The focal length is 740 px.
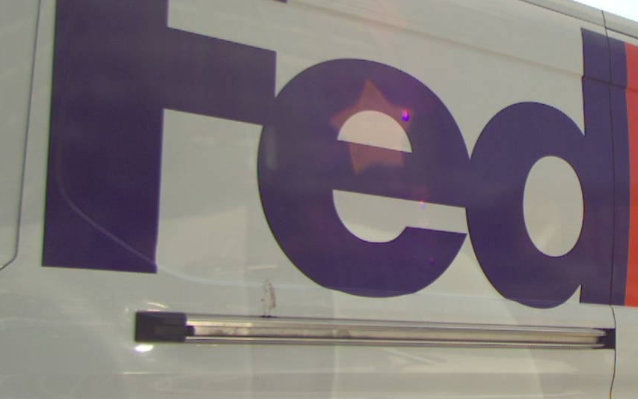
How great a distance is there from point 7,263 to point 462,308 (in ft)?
3.82

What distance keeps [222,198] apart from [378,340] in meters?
0.54

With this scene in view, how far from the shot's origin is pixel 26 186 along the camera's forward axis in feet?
5.55

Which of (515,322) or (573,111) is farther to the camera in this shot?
(573,111)

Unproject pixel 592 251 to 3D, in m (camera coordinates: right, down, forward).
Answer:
(0.90, 0.16, 2.34)

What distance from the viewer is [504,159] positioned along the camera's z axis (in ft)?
7.32

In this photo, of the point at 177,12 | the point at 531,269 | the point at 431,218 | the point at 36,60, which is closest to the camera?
the point at 36,60

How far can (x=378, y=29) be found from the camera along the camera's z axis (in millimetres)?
2135

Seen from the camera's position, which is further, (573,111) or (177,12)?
(573,111)

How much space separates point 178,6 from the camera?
1.92 m

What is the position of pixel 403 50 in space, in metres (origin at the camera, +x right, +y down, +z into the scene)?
(0.25, -0.40, 2.13)

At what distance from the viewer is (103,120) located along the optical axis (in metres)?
1.83

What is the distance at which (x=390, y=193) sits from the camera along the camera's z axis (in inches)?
81.0

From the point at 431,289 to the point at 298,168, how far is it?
50cm

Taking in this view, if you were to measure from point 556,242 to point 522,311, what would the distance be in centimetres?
26

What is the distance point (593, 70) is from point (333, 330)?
4.15 ft

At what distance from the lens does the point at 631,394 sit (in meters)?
2.34

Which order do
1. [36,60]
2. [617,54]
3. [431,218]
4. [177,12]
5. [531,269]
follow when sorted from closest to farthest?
[36,60]
[177,12]
[431,218]
[531,269]
[617,54]

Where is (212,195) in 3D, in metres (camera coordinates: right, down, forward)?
(-0.25, 0.00, 1.89)

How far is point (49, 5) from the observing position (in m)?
1.77

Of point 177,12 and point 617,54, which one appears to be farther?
point 617,54

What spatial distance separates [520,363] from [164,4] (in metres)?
1.35

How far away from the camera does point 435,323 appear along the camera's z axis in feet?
6.71
